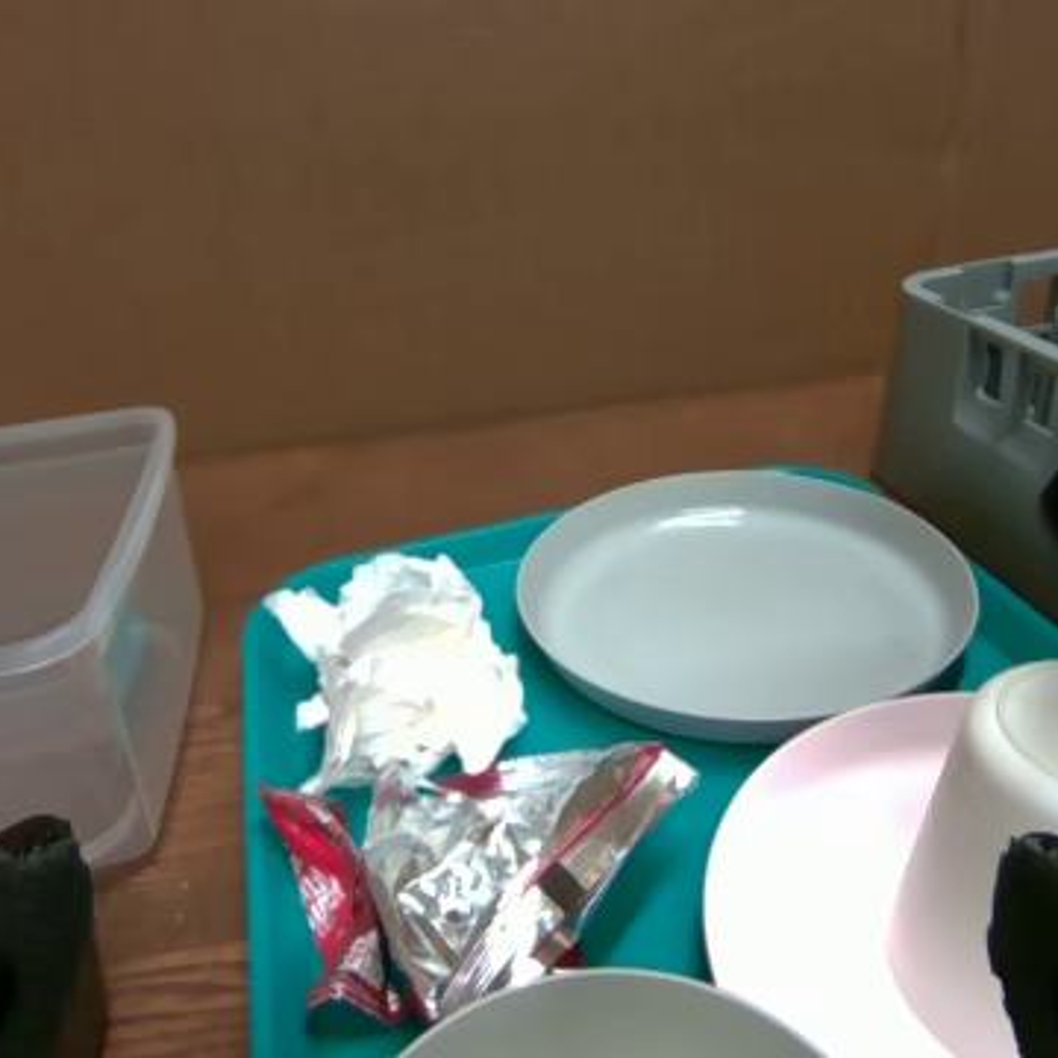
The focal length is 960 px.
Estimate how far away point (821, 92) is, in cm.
55.7
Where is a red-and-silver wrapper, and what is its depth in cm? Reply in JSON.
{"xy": [498, 847], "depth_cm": 27.5}
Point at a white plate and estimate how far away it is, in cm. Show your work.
Position in the image: (747, 601)
Endpoints: (525, 619), (977, 594)
Size in pixels = √((977 - 525)² + (619 - 594)²) = 453 px
Physical size ≈ 18.4 cm
Depth = focal length · physical size / size in pixels = 960 · 18.4 / 453 = 39.0 cm
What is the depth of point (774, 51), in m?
0.54
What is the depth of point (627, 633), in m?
0.40
